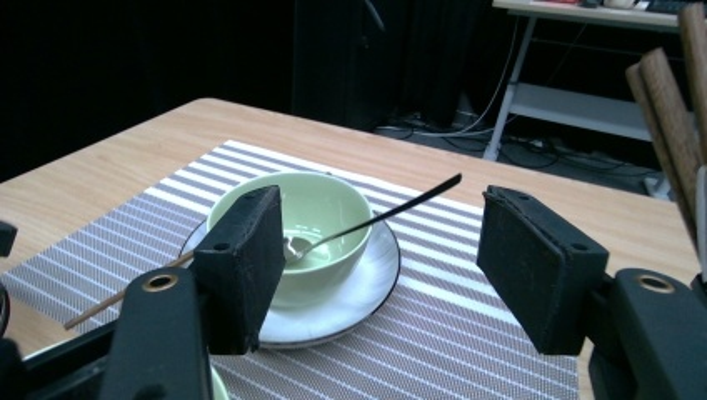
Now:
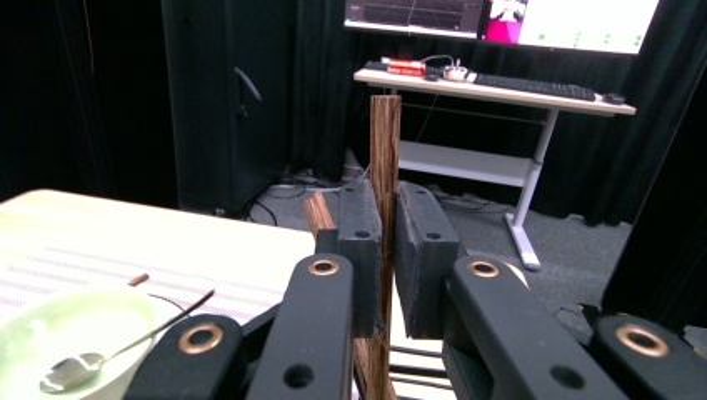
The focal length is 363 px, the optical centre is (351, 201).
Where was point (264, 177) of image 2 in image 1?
[372, 117]
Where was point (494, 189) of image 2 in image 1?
[634, 147]
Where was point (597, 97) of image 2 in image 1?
out of view
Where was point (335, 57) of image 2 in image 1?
out of view
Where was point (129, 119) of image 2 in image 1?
[257, 47]
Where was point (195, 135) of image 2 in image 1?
[315, 67]
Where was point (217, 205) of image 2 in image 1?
hidden
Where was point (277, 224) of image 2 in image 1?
hidden
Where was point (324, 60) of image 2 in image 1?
out of view
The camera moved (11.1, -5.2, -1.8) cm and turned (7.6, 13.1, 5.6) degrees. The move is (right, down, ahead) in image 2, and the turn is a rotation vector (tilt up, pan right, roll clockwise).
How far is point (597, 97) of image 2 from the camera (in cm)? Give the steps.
Match in image 1: out of view, so can't triangulate
Depth ≈ 131.4 cm
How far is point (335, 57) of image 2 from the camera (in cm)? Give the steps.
Match in image 1: out of view, so can't triangulate
Depth ≈ 195.1 cm
